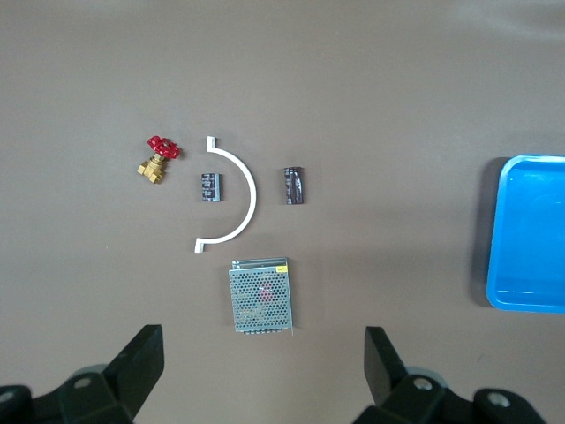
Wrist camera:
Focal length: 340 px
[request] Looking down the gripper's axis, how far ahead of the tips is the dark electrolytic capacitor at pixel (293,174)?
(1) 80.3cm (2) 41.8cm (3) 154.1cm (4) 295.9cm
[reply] 2
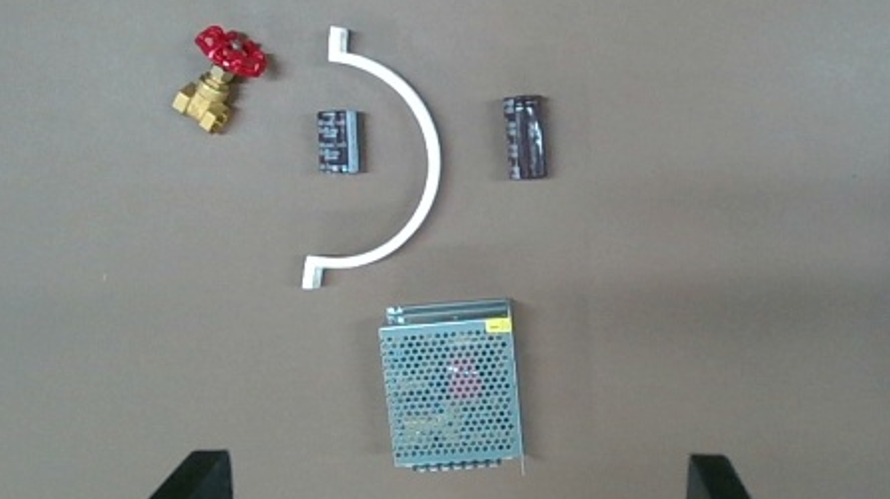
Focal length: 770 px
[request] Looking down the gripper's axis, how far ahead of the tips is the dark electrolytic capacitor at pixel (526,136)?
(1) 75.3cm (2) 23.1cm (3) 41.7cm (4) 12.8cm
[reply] 3
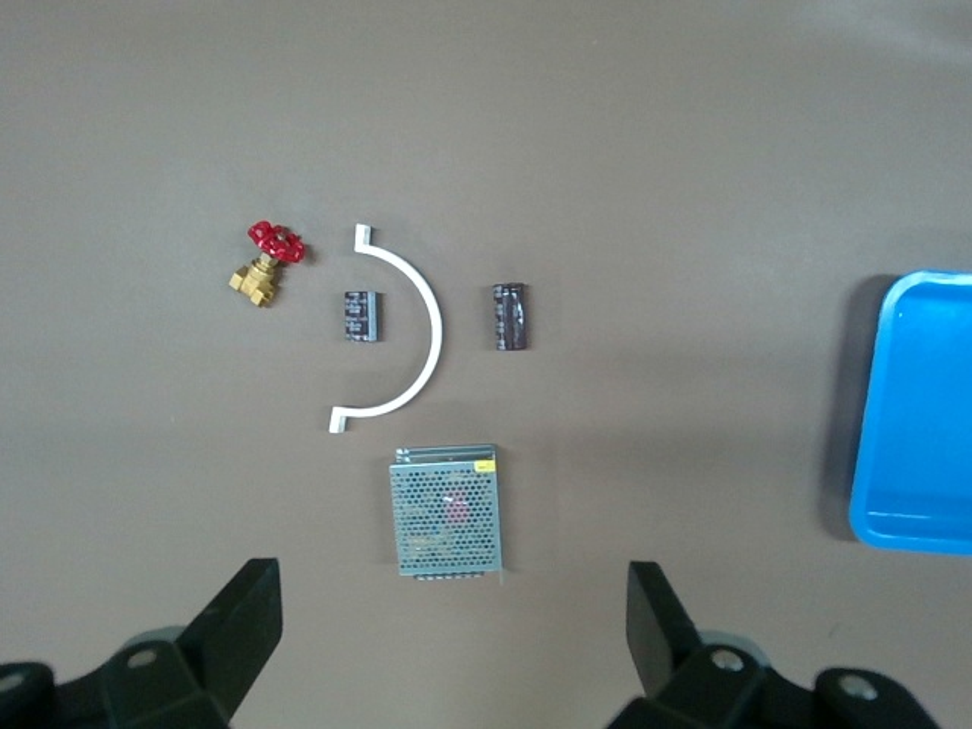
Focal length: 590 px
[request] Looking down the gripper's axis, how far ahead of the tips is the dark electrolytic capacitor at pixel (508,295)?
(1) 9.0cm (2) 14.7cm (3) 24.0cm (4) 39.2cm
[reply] 4
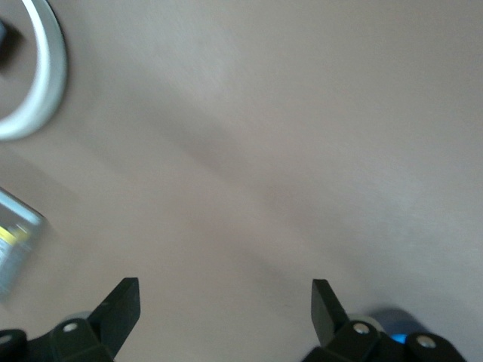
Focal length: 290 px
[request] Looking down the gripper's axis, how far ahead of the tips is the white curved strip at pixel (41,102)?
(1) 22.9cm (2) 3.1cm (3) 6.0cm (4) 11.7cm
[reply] 4
